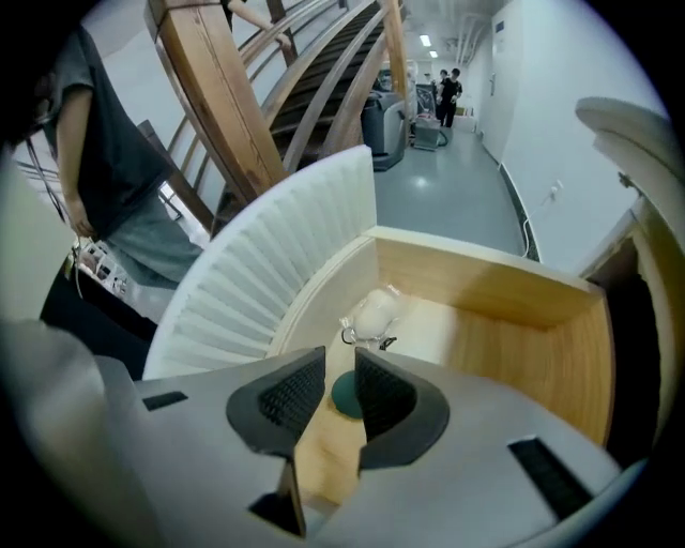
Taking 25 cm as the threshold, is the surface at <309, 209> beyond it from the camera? No.
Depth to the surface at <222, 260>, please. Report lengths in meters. 0.074
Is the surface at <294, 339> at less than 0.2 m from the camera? Yes.
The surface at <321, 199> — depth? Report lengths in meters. 0.109
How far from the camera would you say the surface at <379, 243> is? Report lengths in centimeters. 15.3
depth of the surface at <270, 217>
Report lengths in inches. 3.5
